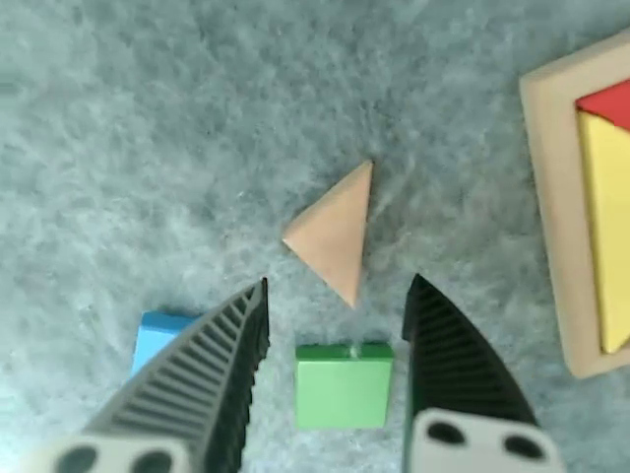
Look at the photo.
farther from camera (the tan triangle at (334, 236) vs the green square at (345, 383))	The green square.
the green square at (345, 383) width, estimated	3.4 centimeters.
